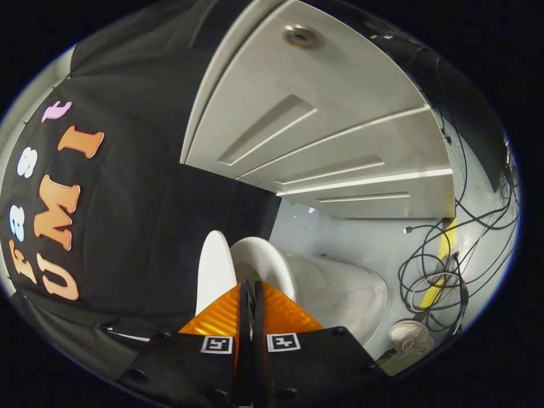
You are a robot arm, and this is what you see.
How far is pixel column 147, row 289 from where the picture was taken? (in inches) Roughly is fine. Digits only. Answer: 33
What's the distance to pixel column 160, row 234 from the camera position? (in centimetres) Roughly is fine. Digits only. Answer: 86
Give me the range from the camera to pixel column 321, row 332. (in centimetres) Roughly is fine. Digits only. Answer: 7
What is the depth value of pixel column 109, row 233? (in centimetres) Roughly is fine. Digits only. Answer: 68
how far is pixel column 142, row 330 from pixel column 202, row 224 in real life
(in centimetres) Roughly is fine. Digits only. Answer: 104
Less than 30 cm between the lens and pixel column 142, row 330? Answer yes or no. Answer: no
